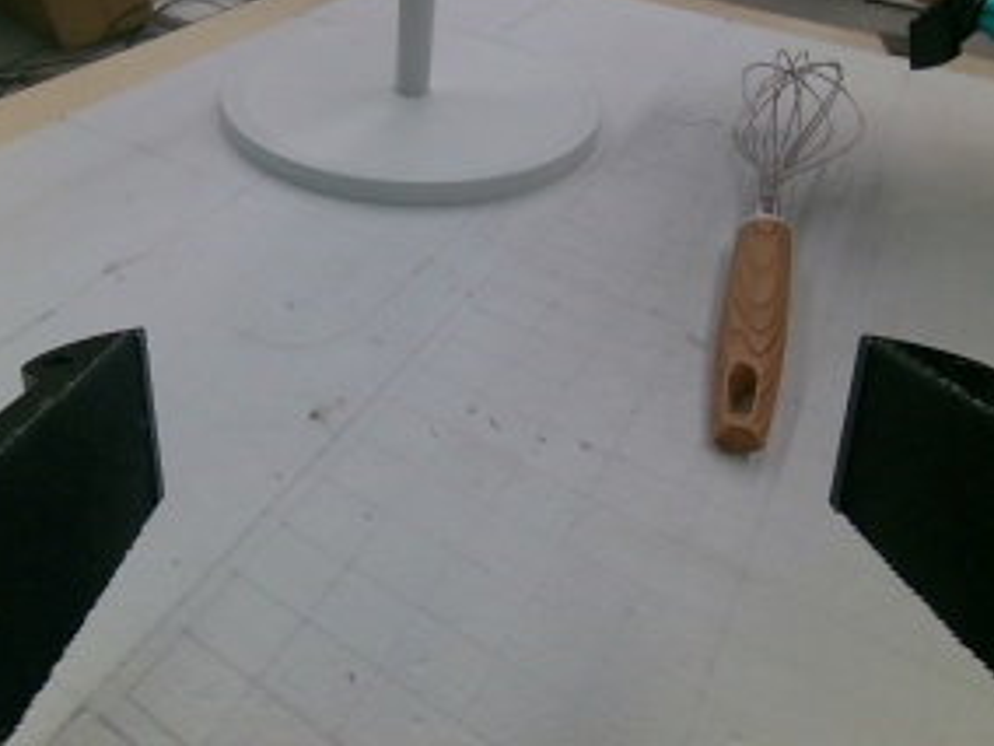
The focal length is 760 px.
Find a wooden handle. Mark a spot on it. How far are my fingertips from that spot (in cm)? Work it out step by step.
Where the fingertips would meet: at (485, 376), depth ≈ 11.4 cm
Wooden handle: at (757, 292), depth ≈ 28.6 cm
Forward = object depth - fingertip depth = 28.6 - 11.4 = 17.2 cm
Right of the fingertips ≈ 11.8 cm
Down from the fingertips ≈ -2.0 cm
Straight-line distance = √(forward² + right² + down²) = √(17.2² + 11.8² + (-2.0)²) = 21.0 cm
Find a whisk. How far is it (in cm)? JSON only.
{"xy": [792, 138], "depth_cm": 43.5}
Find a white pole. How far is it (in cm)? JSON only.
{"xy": [418, 5], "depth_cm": 39.3}
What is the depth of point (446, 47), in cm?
48.1
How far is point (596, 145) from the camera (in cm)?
41.5
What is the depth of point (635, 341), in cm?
29.3
